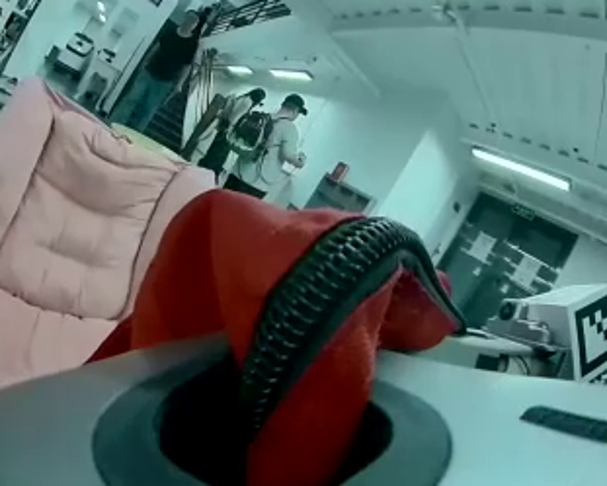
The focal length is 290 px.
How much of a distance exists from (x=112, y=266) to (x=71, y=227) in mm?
153

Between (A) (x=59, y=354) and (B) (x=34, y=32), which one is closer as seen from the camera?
(A) (x=59, y=354)

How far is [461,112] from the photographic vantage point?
11.430 ft

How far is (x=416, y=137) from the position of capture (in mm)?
3408

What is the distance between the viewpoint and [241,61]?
5.186 meters

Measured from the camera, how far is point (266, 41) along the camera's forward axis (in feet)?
14.475

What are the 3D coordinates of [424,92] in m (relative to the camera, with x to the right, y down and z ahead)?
(1.621, -1.872, 3.430)

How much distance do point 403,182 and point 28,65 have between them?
408.4 cm

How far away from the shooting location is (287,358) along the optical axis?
0.074 metres

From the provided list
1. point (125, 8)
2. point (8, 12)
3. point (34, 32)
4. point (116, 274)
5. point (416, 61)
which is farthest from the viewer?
point (125, 8)

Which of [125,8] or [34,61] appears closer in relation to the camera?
[34,61]

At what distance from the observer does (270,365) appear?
0.074 metres

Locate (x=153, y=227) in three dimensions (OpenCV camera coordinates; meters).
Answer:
(-0.428, -0.035, 0.776)

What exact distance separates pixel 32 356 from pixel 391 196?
358.0 cm

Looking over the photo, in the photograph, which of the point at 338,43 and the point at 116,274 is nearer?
the point at 116,274

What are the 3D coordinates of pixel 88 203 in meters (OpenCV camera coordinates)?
(-0.571, -0.088, 0.659)

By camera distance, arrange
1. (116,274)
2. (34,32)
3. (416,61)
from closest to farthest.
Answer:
(116,274)
(34,32)
(416,61)

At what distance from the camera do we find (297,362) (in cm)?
7.4

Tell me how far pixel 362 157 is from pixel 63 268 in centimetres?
366.5

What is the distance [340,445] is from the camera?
0.078 metres

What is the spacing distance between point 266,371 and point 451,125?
4385 mm

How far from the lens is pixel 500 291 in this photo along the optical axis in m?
4.650

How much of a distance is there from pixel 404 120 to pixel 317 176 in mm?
1415
